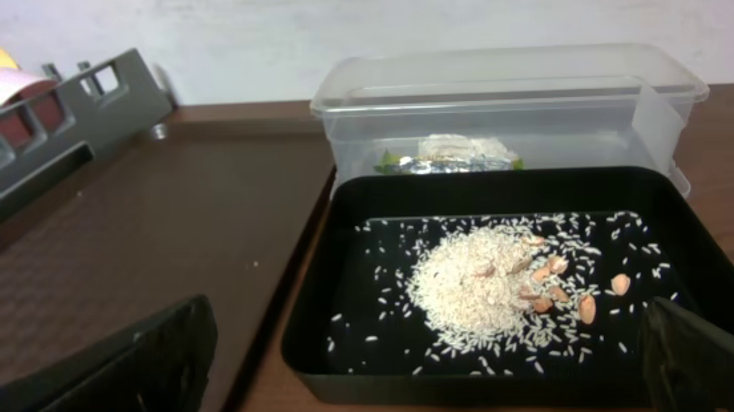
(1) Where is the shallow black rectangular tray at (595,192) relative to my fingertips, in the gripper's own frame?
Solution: Right 14.5 centimeters, down 9.1 centimeters, forward 25.6 centimeters.
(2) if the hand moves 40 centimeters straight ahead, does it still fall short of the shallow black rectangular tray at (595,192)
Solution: No.
